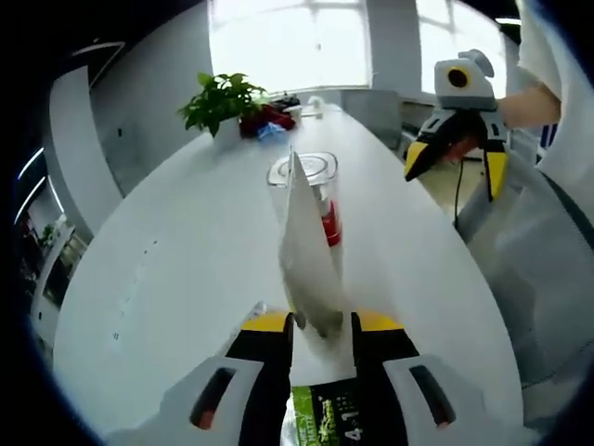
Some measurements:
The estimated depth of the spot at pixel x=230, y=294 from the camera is 0.233 m.
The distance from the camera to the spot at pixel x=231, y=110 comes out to 0.605 m.
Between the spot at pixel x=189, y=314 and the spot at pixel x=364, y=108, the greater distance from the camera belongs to the spot at pixel x=364, y=108.
